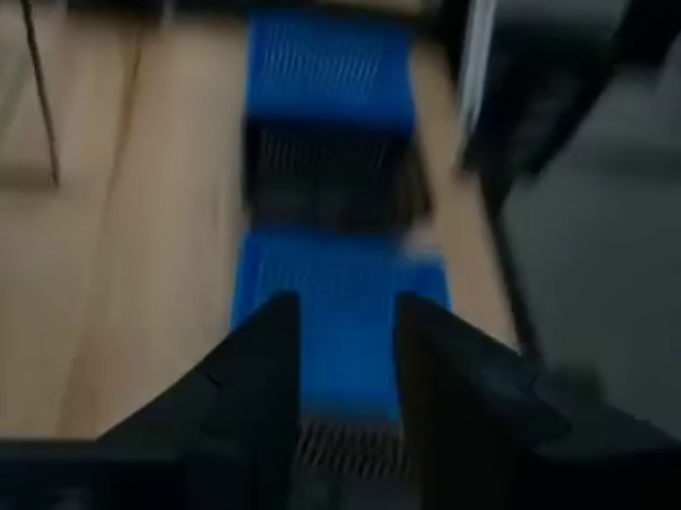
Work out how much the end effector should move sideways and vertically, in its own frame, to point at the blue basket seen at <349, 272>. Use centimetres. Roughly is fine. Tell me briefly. Move 3 centimetres to the right and 14 centimetres down.
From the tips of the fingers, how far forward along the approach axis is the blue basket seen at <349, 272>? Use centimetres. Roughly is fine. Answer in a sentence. Ignoring sideways offset, the blue basket seen at <349, 272> is ahead of the fingertips along the gripper's axis by 33 centimetres.
